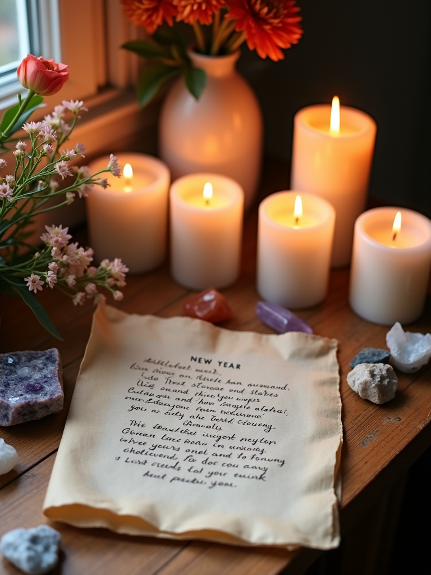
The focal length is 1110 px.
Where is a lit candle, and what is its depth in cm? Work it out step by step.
Pixel: (334, 164)
Opposite edges: (328, 104), (345, 264)
Size in the image = √((345 - 328)² + (264 - 104)²) = 161 px
Real size ≈ 14.6 cm
Distance from the camera = focal length · real size / size in the image = 1110 · 14.6 / 161 = 100.7 cm
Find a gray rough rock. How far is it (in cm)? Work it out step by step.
Pixel: (374, 382)
Opposite edges: (348, 375), (397, 388)
Size in the image = √((397 - 348)² + (388 - 375)²) = 51 px
Real size ≈ 4.0 cm
Distance from the camera = focal length · real size / size in the image = 1110 · 4.0 / 51 = 87.1 cm
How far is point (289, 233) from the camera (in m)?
0.944
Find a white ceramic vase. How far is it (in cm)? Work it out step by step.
Pixel: (214, 126)
Opposite edges: (199, 54), (245, 207)
Size in the image = √((245 - 199)² + (207 - 54)²) = 160 px
Real size ≈ 14.7 cm
Distance from the camera = focal length · real size / size in the image = 1110 · 14.7 / 160 = 102.0 cm
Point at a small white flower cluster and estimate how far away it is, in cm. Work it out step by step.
Pixel: (76, 268)
Opposite edges: (38, 253), (123, 286)
Size in the image = √((123 - 38)² + (286 - 253)²) = 91 px
Real size ≈ 7.2 cm
Distance from the camera = focal length · real size / size in the image = 1110 · 7.2 / 91 = 87.8 cm
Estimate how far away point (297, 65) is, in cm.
113.9
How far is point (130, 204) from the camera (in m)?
0.973
